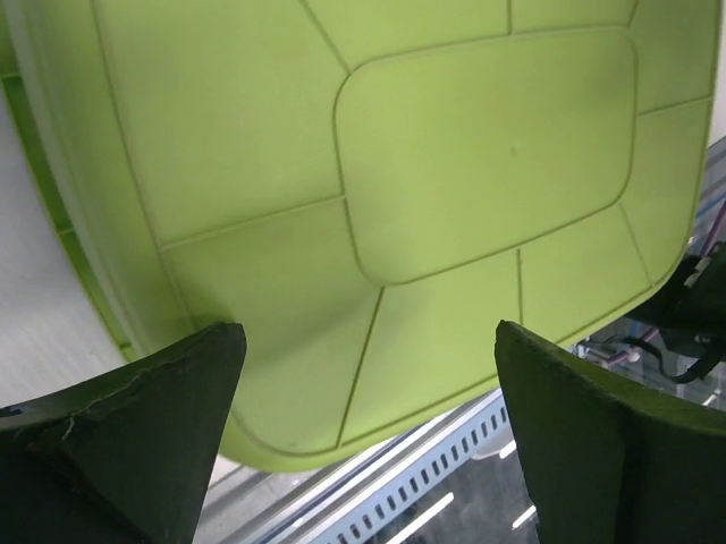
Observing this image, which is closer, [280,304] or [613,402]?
[613,402]

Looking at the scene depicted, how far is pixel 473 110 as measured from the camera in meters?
0.175

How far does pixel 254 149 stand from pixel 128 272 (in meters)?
0.053

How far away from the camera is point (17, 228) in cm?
17.8

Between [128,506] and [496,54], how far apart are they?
0.186m

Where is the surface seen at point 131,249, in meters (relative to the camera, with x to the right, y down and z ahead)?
(-0.067, -0.008, 0.128)

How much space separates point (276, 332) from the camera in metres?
0.159

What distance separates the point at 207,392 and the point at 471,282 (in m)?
0.122

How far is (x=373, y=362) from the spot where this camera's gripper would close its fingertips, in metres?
0.038

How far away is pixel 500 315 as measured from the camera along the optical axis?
0.694 ft

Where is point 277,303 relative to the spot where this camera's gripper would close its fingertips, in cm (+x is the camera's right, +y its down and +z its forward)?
(-3.0, -0.9, 0.6)

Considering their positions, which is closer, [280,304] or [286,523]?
[280,304]

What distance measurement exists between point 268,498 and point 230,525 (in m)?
0.026

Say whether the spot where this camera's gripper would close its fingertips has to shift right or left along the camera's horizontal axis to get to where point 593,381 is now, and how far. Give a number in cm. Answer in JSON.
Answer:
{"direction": "right", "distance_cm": 4.7}

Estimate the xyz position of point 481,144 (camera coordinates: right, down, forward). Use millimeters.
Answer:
(48, -54, 181)

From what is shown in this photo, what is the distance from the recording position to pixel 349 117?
0.151 metres

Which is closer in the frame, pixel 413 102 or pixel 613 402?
pixel 613 402

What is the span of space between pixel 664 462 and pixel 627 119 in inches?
8.19

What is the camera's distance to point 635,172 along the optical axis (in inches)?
9.13

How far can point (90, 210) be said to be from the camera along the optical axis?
12.2 centimetres

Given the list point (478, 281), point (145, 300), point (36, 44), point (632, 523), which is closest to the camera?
point (632, 523)

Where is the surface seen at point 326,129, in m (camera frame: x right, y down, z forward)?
(-0.012, -0.049, 0.148)

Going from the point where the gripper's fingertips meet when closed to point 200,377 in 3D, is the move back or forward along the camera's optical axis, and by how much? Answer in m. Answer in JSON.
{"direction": "back", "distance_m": 0.031}

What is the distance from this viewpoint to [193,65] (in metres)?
0.124

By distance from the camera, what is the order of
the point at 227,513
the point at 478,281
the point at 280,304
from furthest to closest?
1. the point at 227,513
2. the point at 478,281
3. the point at 280,304

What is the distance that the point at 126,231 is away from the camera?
0.126 m

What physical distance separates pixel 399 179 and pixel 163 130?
0.082 meters
